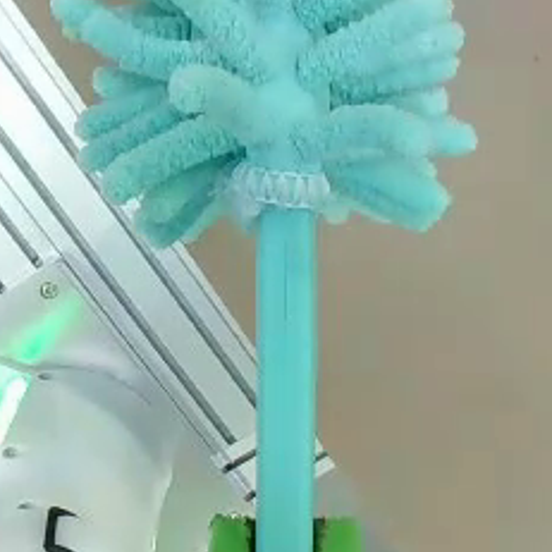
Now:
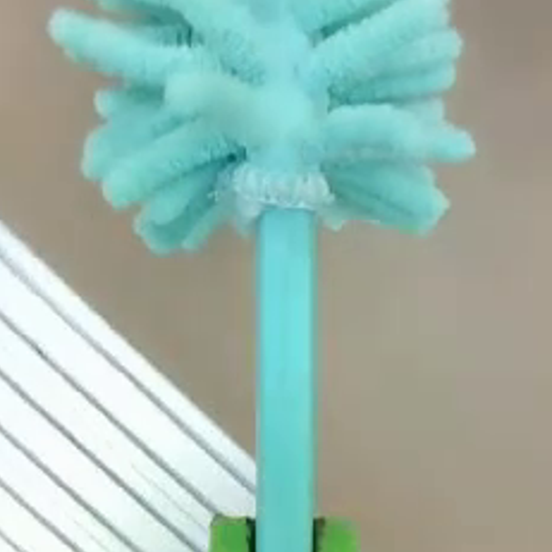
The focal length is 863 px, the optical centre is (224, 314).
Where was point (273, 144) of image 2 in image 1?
moved
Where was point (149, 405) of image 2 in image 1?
out of view
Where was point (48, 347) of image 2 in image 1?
out of view
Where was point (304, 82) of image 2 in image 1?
moved
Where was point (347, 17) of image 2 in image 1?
moved
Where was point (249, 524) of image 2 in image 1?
on the gripper
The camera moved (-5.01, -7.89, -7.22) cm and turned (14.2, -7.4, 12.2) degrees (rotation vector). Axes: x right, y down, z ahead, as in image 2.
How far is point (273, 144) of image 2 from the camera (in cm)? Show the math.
Match in image 1: it moved, so can't triangulate
Depth ≈ 12.6 cm
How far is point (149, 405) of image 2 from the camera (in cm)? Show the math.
Match in image 1: out of view, so can't triangulate
Depth ≈ 57.5 cm
